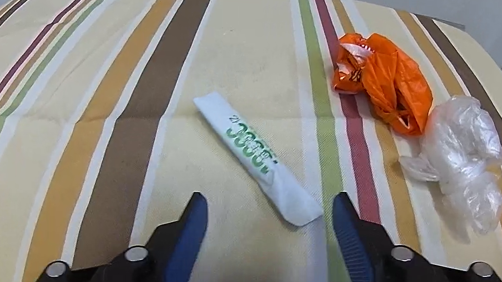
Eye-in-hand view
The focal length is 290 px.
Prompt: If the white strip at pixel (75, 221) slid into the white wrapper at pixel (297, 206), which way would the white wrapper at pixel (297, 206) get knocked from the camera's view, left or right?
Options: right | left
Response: right

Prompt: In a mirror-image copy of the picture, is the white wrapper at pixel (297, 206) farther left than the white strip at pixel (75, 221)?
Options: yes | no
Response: yes

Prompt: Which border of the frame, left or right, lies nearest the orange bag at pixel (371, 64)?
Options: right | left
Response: right

